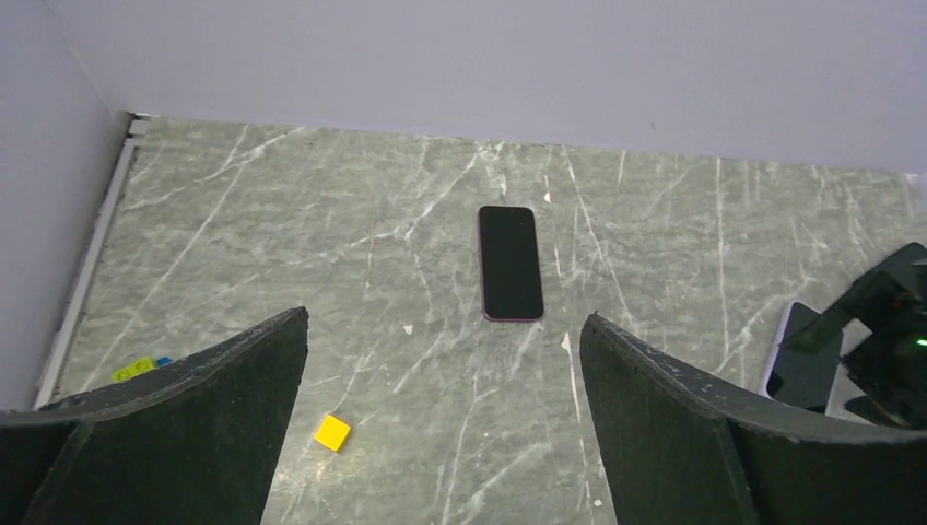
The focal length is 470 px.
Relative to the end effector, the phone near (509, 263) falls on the right.
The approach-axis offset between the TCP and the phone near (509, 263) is 275 mm.
